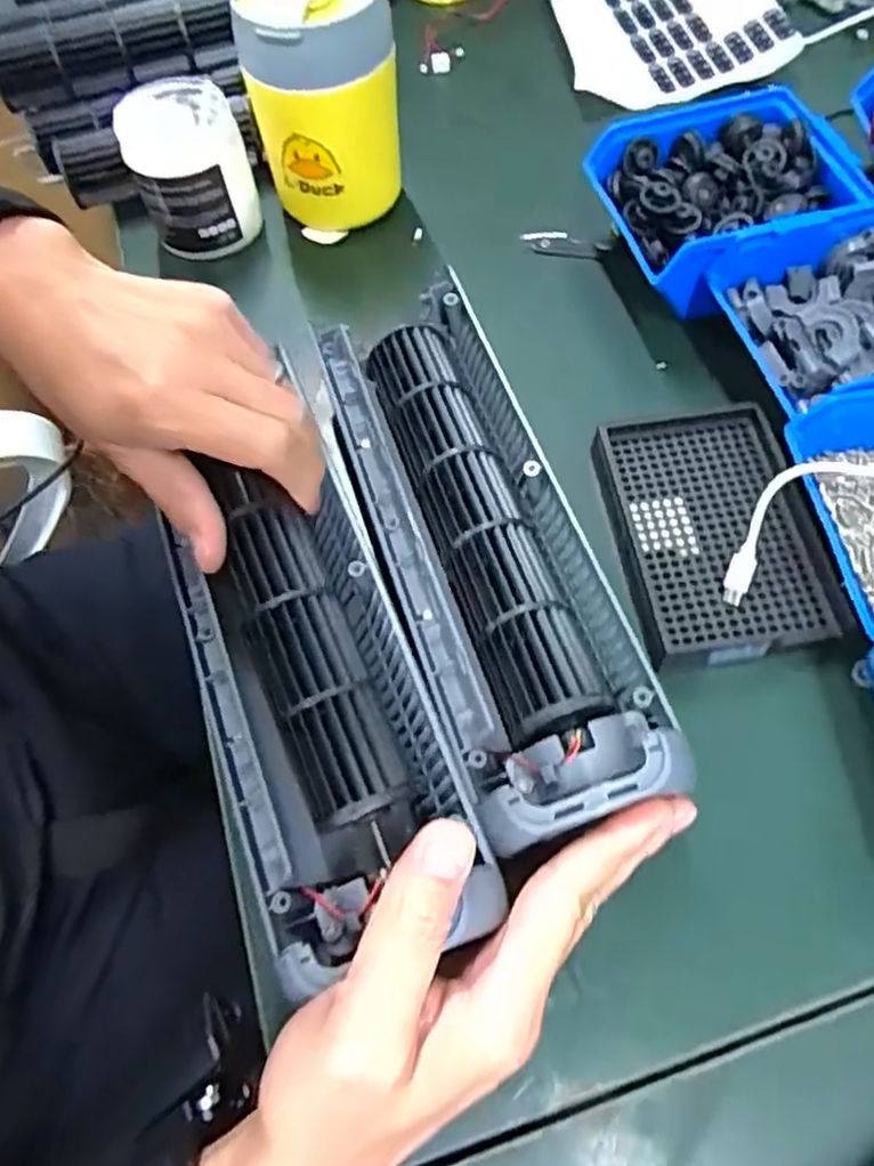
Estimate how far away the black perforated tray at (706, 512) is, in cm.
38.0
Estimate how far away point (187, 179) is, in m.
0.457
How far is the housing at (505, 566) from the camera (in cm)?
34.6
